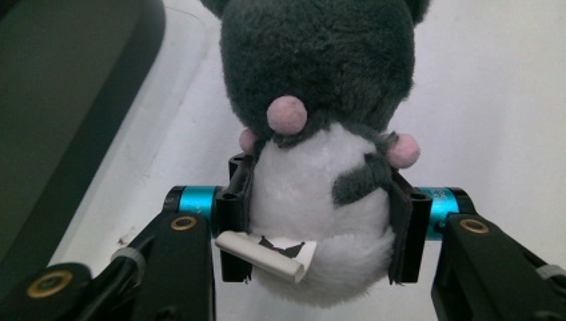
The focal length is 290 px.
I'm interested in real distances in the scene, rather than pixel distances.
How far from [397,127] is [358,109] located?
0.443 feet

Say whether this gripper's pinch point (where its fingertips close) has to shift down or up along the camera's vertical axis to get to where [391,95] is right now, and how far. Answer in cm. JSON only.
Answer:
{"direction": "up", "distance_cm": 2.3}

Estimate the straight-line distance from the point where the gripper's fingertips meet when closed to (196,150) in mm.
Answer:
100

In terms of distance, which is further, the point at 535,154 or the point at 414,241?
the point at 535,154

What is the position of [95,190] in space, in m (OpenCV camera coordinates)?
(-0.119, 0.019, 0.183)

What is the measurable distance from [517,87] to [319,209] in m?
0.204

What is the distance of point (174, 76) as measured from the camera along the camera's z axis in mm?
204

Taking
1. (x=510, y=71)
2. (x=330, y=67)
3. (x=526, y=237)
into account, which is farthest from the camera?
(x=510, y=71)

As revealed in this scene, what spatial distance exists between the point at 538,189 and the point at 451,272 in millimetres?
153

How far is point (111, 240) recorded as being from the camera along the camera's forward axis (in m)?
0.174

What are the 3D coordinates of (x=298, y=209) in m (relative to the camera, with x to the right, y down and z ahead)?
(0.003, 0.011, 0.066)

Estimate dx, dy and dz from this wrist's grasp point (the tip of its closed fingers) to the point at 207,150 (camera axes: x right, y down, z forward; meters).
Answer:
(-0.058, -0.014, 0.074)

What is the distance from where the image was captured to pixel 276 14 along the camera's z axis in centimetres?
6.1

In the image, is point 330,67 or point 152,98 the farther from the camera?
point 152,98

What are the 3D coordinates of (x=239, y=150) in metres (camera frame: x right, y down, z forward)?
(-0.028, -0.007, 0.186)

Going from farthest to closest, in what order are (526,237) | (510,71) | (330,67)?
(510,71), (526,237), (330,67)

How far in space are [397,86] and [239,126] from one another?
0.135m

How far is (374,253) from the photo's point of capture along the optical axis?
0.070 meters

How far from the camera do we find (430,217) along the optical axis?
0.078 metres

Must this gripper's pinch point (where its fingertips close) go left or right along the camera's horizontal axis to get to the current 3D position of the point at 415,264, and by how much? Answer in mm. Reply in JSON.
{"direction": "right", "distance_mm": 24}

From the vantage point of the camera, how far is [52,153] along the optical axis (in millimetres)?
191

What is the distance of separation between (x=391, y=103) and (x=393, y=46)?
13 mm

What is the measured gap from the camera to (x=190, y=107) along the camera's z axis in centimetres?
19.6

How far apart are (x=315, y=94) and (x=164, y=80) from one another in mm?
172

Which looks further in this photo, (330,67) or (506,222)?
(506,222)

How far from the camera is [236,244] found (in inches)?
2.81

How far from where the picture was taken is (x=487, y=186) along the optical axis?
0.570 ft
